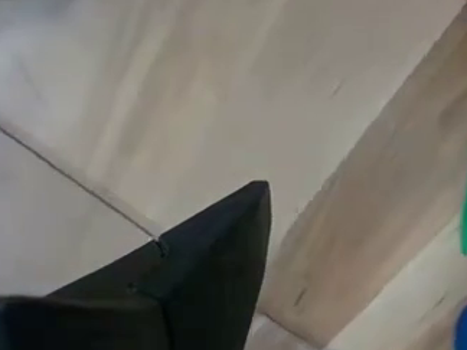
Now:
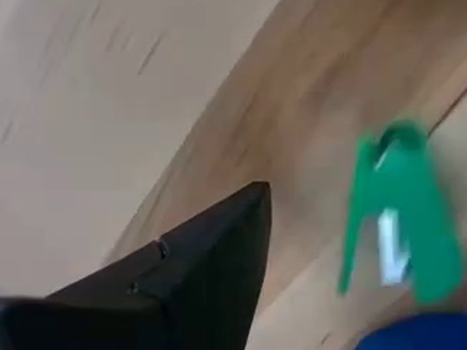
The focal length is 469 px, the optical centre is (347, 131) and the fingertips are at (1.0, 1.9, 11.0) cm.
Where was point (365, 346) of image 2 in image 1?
out of view
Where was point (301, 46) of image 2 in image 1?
[439, 83]
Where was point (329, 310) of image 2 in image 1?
[452, 270]
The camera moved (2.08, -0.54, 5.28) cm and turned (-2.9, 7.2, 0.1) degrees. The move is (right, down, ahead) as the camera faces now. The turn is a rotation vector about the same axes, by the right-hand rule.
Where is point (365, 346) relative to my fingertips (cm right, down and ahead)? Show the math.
In image 1: out of view, so can't triangulate
Depth ≈ 13.1 cm
Right of the camera = (x - centre x) · depth / focal length = (365 - 347) · 13.1 / 469 = 0.5 cm
Down from the camera = (y - centre y) · depth / focal length = (346 - 131) · 13.1 / 469 = 6.0 cm
From the fingertips = (right, down, depth) - fingertips = (0.5, 6.0, 13.1) - (1.0, 1.9, 11.0) = (-0.5, 4.1, 2.1) cm
If I closed now, would that point be between the fingertips? no
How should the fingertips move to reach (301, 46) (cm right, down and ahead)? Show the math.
In image 1: (439, 83)
Lens distortion: small
Without the rotation = (439, 83) rotated by (2.9, -7.2, -0.1) degrees = (379, 60)
Parallax in x = 379 - 301 = 78 px
Pixels from centre = 379 - 347 = 32 px
Depth = (focal length · move right - pixels from centre · move ahead) / parallax = (469 · 2.08 - 32 · 5.28) / 78 = (975.52 - 168.96) / 78 = 806.56 / 78 = 10.3 cm
Right of the camera = (x - centre x) · depth / focal length = (301 - 347) · 10.3 / 469 = -1.0 cm
Down from the camera = (y - centre y) · depth / focal length = (46 - 131) · 10.3 / 469 = -1.9 cm
From the fingertips = (right, down, depth) - fingertips = (-1.0, -1.9, 10.3) - (1.0, 1.9, 11.0) = (-2.0, -3.8, -0.7) cm
If I closed now, would that point be between the fingertips? no
